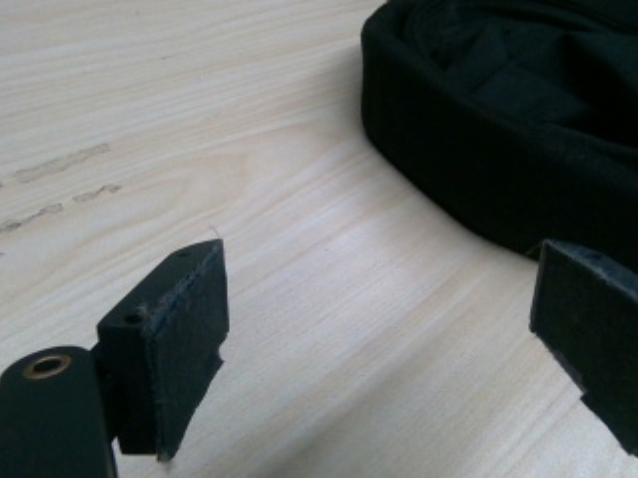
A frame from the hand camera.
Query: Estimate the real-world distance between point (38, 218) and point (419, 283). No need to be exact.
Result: 0.16 metres
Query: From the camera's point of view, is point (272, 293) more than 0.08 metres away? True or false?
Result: true
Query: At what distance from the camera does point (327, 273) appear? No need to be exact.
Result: 0.18 metres
